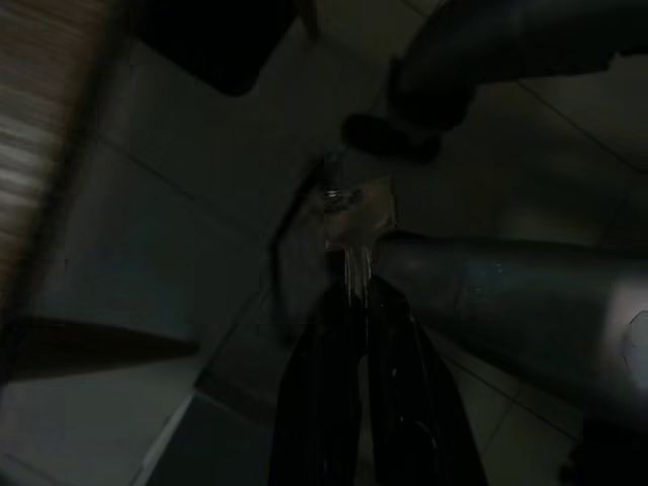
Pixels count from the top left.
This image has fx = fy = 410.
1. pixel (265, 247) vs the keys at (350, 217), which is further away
pixel (265, 247)
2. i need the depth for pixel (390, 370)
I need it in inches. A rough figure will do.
3 inches
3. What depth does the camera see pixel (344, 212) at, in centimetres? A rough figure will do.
13 centimetres
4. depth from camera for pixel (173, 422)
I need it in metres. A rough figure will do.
0.63 metres
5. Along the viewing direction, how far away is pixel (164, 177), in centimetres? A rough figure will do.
79 centimetres
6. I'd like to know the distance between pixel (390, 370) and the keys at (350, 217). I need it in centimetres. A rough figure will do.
6 centimetres
